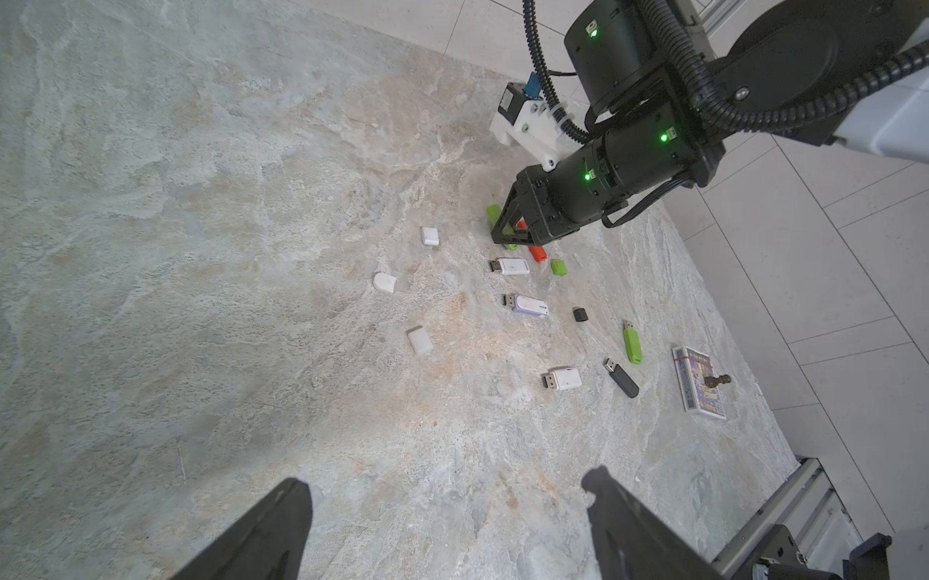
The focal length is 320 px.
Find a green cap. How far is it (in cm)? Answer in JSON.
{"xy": [559, 266], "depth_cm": 41.0}
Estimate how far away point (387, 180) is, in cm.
34.2
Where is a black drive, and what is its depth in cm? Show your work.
Pixel: (624, 380)
Opposite edges: (605, 359), (636, 396)
Apparent span = sqrt((636 - 605)^2 + (396 - 359)^2) = 48 px
Real span ≈ 5.4 cm
Depth = focal length * real span / apparent span = 320 * 5.4 / 48 = 36.0 cm
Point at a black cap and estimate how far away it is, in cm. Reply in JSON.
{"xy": [579, 315], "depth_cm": 39.5}
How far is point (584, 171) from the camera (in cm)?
29.3
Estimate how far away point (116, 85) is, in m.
0.25
